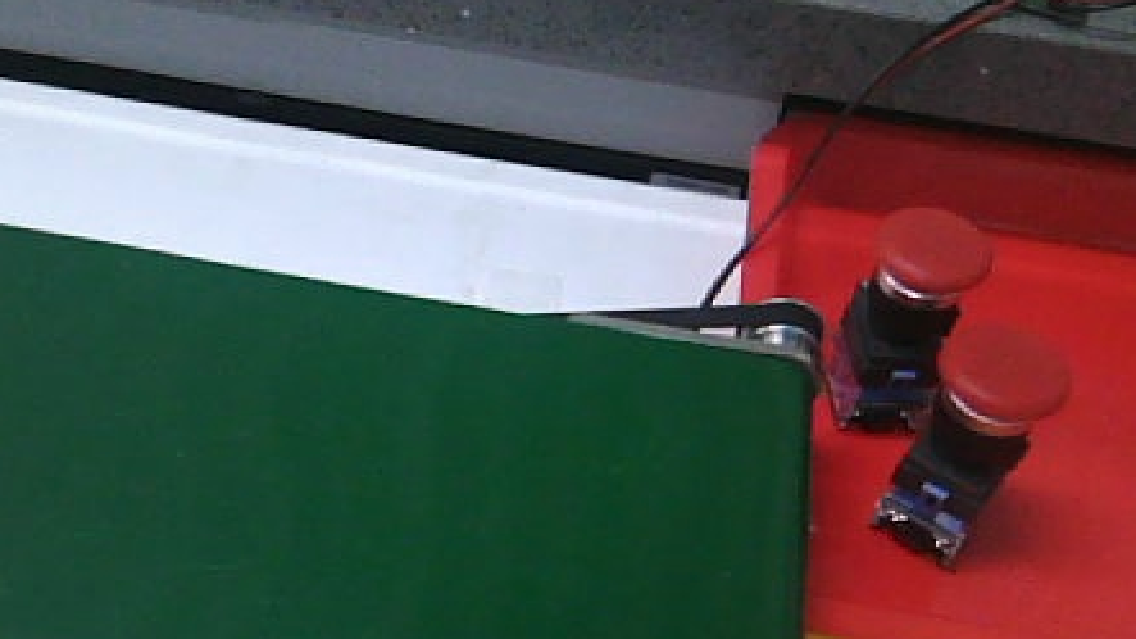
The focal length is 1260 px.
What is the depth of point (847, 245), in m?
0.524
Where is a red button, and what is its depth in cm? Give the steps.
Position in the image: (932, 250)
Endpoints: (878, 252), (991, 252)
Size in the image = 991 - 878 = 113 px
True size ≈ 3.5 cm
Distance from the camera = focal length × true size / size in the image = 1260 × 3.5 / 113 = 39.0 cm
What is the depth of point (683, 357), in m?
0.383
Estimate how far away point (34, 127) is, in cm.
55.0
